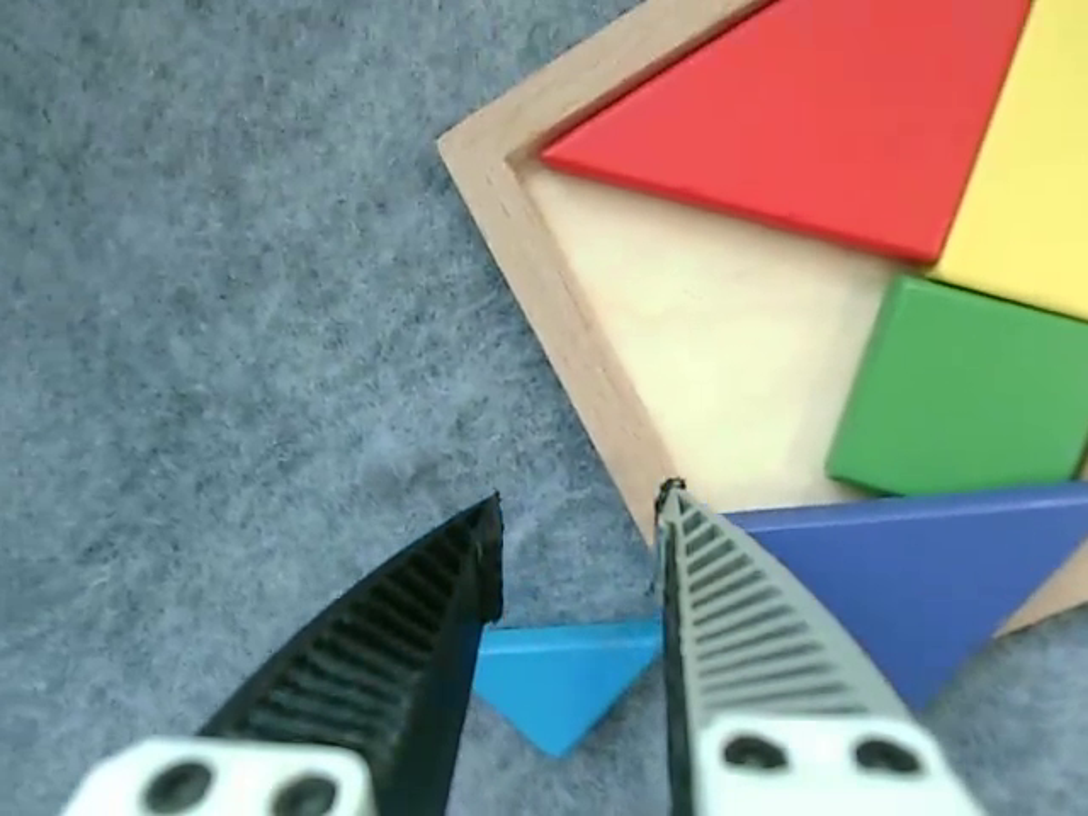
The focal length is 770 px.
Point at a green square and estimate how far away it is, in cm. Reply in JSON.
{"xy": [969, 383], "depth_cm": 12.4}
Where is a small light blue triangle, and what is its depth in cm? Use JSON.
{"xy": [561, 679], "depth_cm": 14.6}
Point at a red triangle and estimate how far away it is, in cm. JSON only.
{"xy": [816, 102], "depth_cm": 12.5}
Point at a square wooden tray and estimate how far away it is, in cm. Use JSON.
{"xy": [541, 283], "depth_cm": 13.8}
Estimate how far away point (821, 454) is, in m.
0.14
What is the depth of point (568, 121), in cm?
13.5
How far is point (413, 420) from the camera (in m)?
0.15
